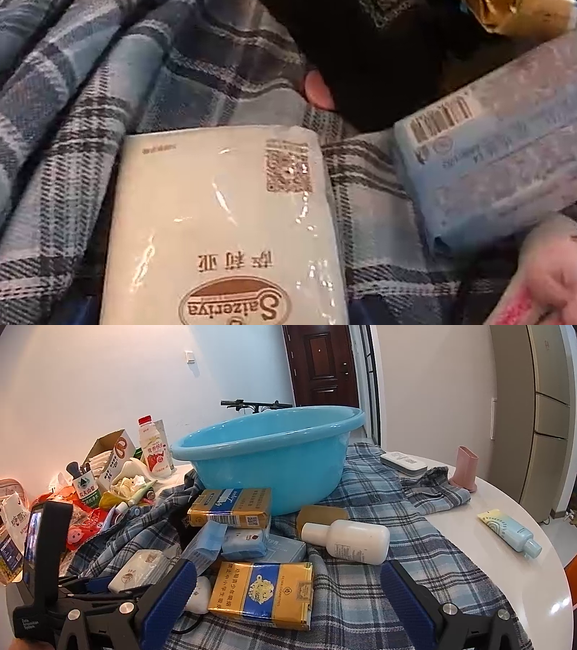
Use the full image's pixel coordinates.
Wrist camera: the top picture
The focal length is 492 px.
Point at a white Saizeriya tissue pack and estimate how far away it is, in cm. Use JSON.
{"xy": [226, 274], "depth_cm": 10.6}
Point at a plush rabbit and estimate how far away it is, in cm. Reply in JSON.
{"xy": [561, 306], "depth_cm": 9.8}
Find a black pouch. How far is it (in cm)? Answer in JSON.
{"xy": [370, 26], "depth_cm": 14.6}
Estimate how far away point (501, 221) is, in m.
0.12
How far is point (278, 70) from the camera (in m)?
0.18
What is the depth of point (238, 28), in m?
0.19
